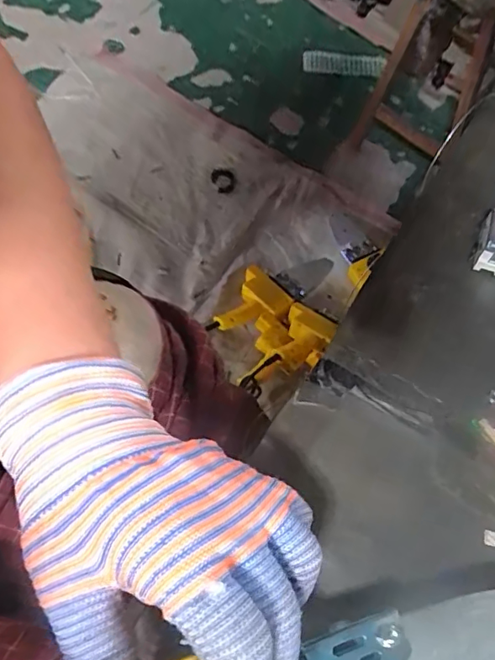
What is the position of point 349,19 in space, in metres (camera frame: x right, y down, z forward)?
(0.339, -0.930, 1.793)

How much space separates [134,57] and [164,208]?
20.93 inches

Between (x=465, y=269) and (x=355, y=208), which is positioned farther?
(x=355, y=208)

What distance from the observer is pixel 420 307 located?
291mm

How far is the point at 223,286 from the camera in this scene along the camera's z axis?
1.19 meters

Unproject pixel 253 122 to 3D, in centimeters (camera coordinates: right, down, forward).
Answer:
(3.5, -52.3, 150.8)

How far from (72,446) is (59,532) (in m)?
0.03

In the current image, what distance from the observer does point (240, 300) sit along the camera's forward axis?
45.52 inches

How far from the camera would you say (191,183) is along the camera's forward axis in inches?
54.82

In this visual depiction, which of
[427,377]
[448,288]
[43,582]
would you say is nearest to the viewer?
[43,582]

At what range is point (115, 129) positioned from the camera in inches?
59.91

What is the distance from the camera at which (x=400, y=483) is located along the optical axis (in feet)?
0.78

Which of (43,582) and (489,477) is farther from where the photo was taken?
(489,477)

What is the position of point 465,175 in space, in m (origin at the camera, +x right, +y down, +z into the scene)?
(0.142, -0.096, 0.338)

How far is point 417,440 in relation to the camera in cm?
24.9

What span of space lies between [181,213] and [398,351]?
1.12m

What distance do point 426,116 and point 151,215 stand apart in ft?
2.48

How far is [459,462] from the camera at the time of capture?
24.1cm

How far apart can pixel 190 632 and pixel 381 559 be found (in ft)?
0.38

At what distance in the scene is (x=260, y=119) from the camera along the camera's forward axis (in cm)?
150.1

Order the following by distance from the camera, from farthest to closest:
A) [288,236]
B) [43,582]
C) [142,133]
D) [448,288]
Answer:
1. [142,133]
2. [288,236]
3. [448,288]
4. [43,582]

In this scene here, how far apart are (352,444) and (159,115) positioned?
4.644 ft
